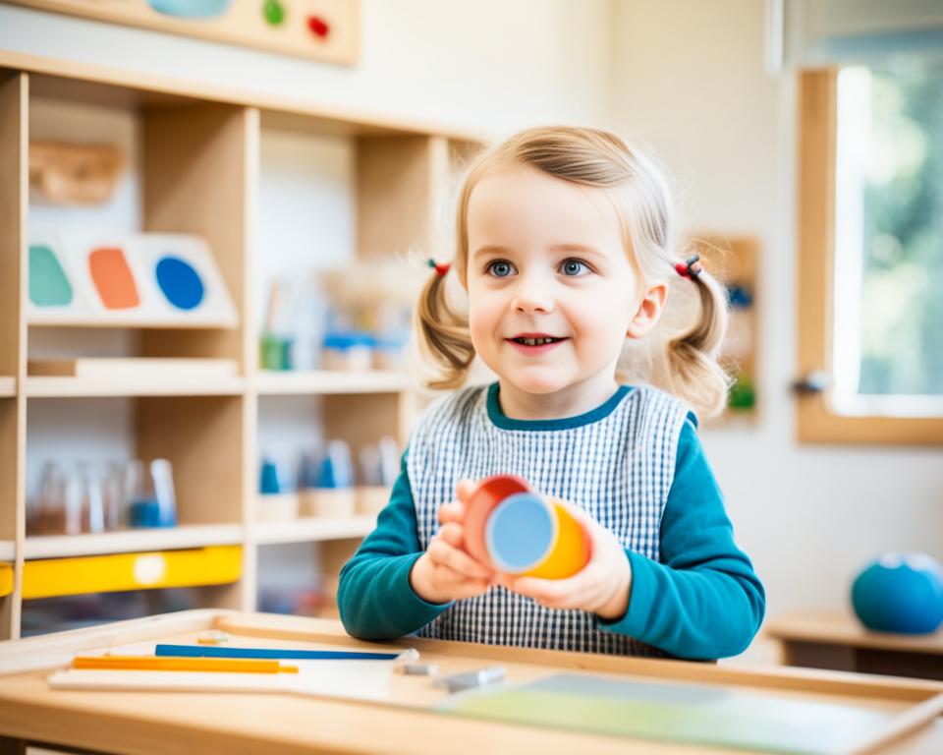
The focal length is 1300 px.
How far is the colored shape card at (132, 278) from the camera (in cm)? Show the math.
Edges: (27, 277), (225, 281)
Physical size across the line of sight ≈ 36.8 cm
Apparent size = √((225 − 27)² + (281 − 277)²) = 198 px
Distance from the camera = focal length × physical size ÷ apparent size = 1300 × 36.8 ÷ 198 = 241.6 cm
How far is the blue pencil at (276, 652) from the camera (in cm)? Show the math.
Edges: (154, 649), (397, 657)
Physical size across the line of sight ≈ 19.7 cm
Apparent size = √((397 − 154)² + (657 − 649)²) = 243 px
Distance from the camera = focal length × physical size ÷ apparent size = 1300 × 19.7 ÷ 243 = 105.4 cm
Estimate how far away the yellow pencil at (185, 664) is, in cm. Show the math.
Edges: (71, 661), (295, 666)
Physical size across the line of sight ≈ 17.2 cm
Apparent size = √((295 − 71)² + (666 − 661)²) = 224 px
Distance from the camera = focal length × physical size ÷ apparent size = 1300 × 17.2 ÷ 224 = 99.8 cm
